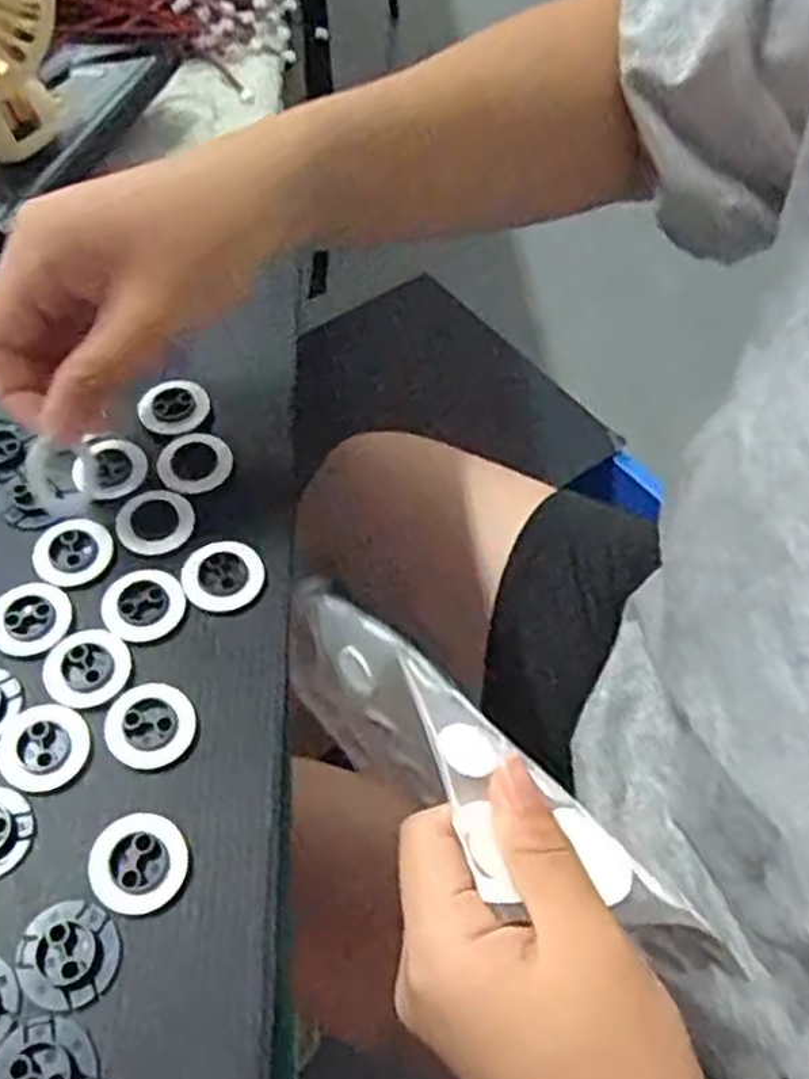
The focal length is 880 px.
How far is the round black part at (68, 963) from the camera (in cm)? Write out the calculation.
Endpoints: (68, 900), (68, 1013)
Physical size ≈ 3.1 cm
Apparent size = 1013 − 900 = 113 px
Depth = focal length × physical size / apparent size = 880 × 3.1 / 113 = 24.1 cm
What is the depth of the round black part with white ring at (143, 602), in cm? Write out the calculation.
Endpoints: (100, 605), (187, 605)
Physical size ≈ 3.0 cm
Apparent size = 187 − 100 = 87 px
Depth = focal length × physical size / apparent size = 880 × 3.0 / 87 = 30.3 cm
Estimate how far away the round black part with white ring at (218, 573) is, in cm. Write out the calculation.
Endpoints: (179, 578), (266, 578)
Physical size ≈ 3.0 cm
Apparent size = 266 − 179 = 87 px
Depth = focal length × physical size / apparent size = 880 × 3.0 / 87 = 30.3 cm
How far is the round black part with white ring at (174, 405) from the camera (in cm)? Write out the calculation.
Endpoints: (136, 408), (212, 408)
Physical size ≈ 3.0 cm
Apparent size = 212 − 136 = 76 px
Depth = focal length × physical size / apparent size = 880 × 3.0 / 76 = 34.7 cm
